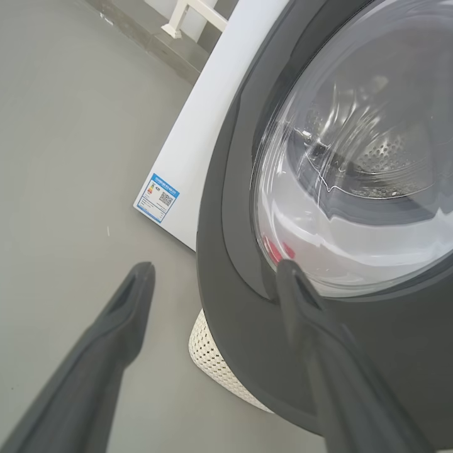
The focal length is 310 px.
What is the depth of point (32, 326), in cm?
52.1
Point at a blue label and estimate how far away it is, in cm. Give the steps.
Pixel: (158, 199)
Edge pixels: (143, 190), (171, 207)
Size in the image = √((171 − 143)² + (207 − 190)²) = 33 px
Physical size ≈ 7.6 cm
Depth = focal length × physical size ÷ size in the image = 310 × 7.6 ÷ 33 = 71.4 cm
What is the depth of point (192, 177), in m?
0.64
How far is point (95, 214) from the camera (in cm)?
71.6
